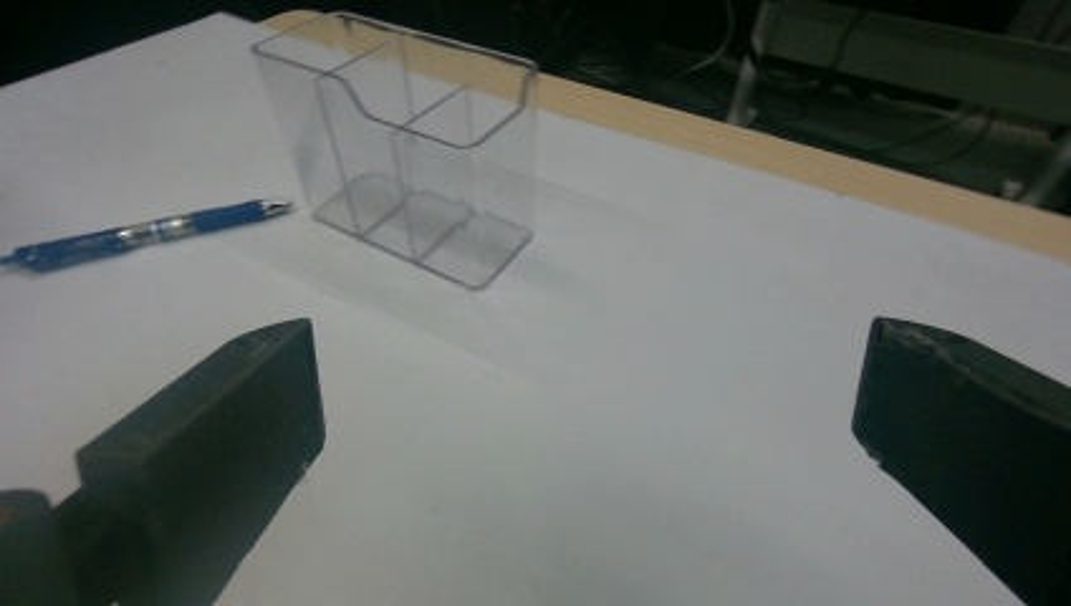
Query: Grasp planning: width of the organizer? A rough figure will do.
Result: ~13 centimetres
